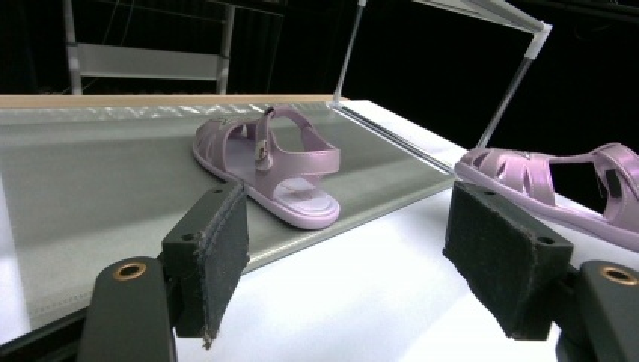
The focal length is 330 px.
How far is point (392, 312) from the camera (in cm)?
21.7
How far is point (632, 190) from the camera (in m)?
0.224
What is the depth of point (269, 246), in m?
0.235
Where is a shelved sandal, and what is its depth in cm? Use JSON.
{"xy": [238, 151], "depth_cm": 34.2}
